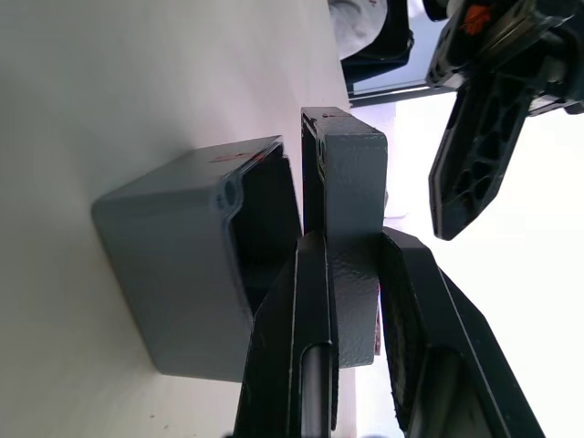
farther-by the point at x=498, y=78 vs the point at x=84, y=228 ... 0.047 m
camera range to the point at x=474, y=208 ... 0.155 m
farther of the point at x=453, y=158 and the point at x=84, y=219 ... the point at x=453, y=158
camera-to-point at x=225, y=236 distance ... 0.097 m
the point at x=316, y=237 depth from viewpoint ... 0.091 m
